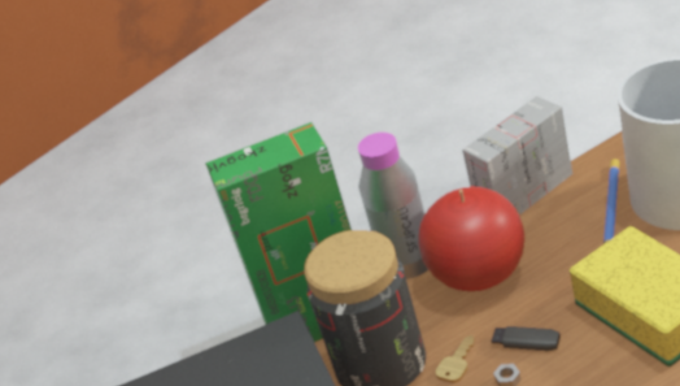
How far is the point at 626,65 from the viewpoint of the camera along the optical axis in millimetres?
1179

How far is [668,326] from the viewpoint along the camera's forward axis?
86.5cm

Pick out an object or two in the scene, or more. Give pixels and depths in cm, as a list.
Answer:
- plug (526, 338): 92.6 cm
- sponge (650, 295): 89.2 cm
- key (456, 363): 93.1 cm

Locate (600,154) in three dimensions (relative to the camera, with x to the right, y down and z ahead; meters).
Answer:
(0.220, -0.033, 1.086)

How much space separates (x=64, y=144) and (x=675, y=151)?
0.627m

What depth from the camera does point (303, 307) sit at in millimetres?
966

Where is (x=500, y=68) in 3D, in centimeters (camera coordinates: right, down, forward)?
(15.2, -11.8, 122.4)

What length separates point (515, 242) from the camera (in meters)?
0.956

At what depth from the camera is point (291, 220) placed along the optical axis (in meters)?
0.920

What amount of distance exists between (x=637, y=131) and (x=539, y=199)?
0.426 ft

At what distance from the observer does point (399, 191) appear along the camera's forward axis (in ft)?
3.187

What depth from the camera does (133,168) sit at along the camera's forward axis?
1.235m

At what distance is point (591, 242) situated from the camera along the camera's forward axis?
100.3 centimetres

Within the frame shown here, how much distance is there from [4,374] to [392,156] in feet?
1.178
